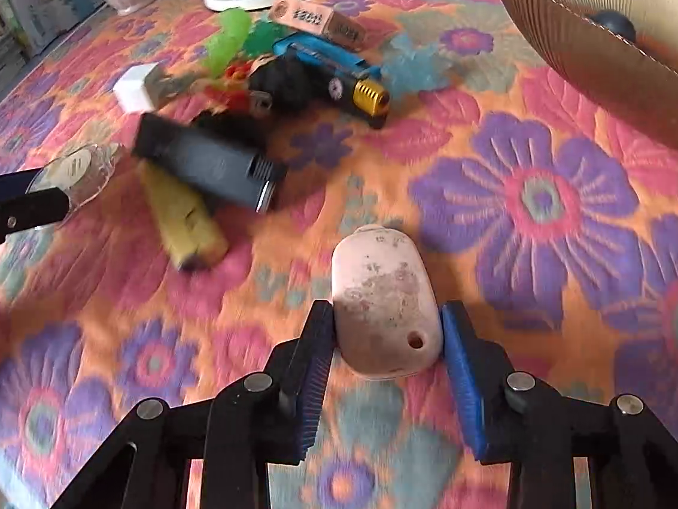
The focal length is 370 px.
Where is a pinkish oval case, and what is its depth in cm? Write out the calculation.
Pixel: (386, 302)
Endpoints: (333, 311), (433, 291)
Size in the image = sqrt((433 - 333)^2 + (311 - 291)^2) = 102 px
Physical size: about 3.3 cm
Depth = focal length * physical size / size in the image = 370 * 3.3 / 102 = 12.0 cm
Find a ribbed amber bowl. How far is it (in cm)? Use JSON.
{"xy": [649, 63], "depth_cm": 11.0}
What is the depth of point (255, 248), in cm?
14.5
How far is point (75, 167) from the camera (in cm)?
16.5
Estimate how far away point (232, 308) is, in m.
0.130
